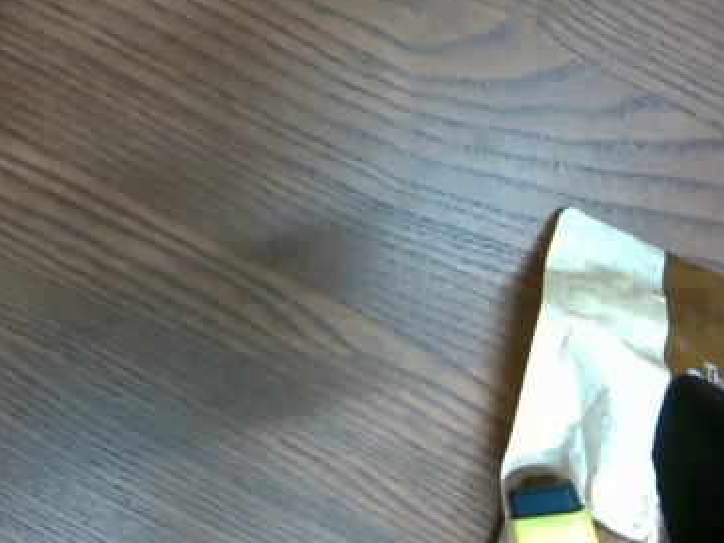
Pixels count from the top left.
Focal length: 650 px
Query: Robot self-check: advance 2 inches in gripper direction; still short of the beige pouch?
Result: Yes.
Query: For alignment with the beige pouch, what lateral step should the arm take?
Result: Right: 5.0 inches.
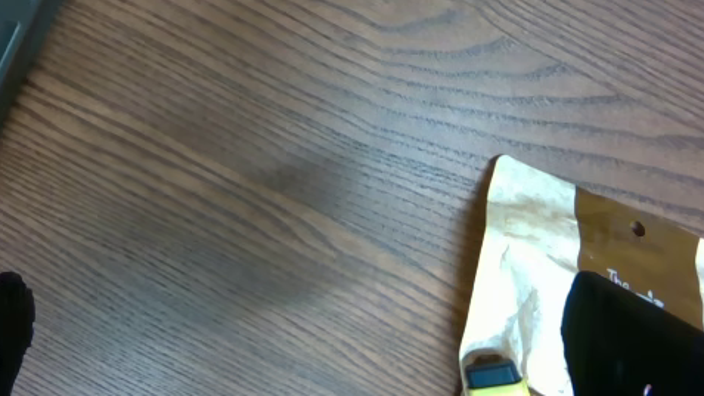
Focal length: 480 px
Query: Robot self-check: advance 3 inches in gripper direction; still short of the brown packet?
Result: Yes.
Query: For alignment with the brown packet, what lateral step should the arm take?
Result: Right: 5.1 inches.
